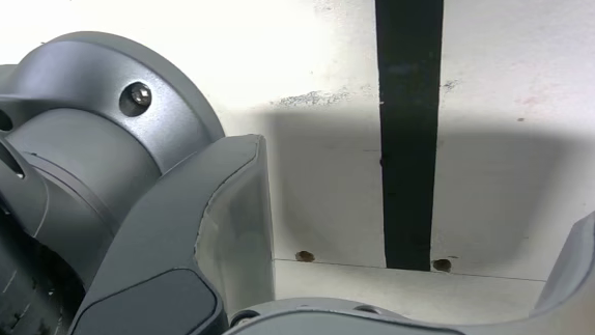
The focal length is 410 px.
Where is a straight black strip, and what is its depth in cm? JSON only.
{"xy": [409, 83], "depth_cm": 13.9}
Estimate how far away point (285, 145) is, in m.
0.169
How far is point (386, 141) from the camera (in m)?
0.155
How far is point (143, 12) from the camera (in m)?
0.150
